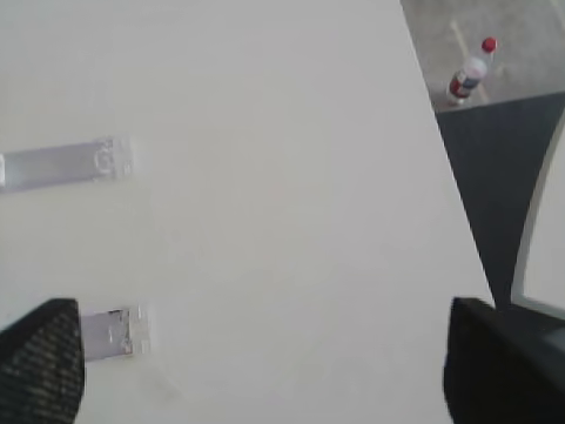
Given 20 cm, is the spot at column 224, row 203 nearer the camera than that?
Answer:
no
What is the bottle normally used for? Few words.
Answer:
Holding a drink
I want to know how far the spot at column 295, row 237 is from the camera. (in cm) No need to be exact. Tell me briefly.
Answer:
Estimated at 48 cm.
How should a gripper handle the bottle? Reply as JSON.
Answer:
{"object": "bottle", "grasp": "around the body", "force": "gentle", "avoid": "squeezing hard"}
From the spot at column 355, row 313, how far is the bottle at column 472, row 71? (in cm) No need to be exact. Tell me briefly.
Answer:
Approximately 117 cm.
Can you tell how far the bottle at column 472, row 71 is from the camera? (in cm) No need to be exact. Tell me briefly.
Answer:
About 146 cm.
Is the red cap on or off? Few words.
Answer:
On
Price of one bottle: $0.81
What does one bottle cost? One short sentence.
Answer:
One bottle costs $0.81.
